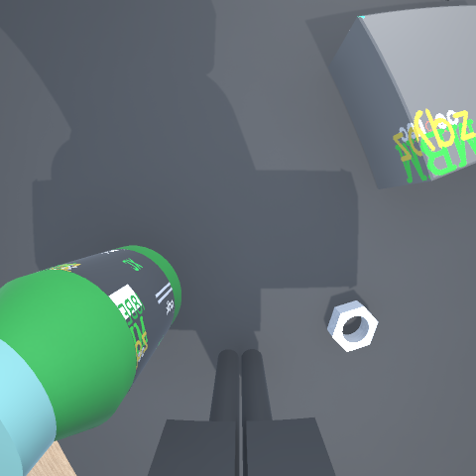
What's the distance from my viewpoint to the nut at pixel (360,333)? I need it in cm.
~13.5 centimetres.

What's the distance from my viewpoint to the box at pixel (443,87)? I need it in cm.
~8.5 centimetres.

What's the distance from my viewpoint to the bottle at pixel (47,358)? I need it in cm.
~5.2 centimetres.

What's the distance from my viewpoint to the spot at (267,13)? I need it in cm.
~12.9 centimetres.

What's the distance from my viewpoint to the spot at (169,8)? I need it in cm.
~13.1 centimetres.

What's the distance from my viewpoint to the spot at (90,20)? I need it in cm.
~13.2 centimetres.

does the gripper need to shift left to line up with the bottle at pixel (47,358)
Yep.

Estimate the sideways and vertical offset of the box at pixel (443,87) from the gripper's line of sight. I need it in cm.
Right 7.0 centimetres, then up 11.6 centimetres.

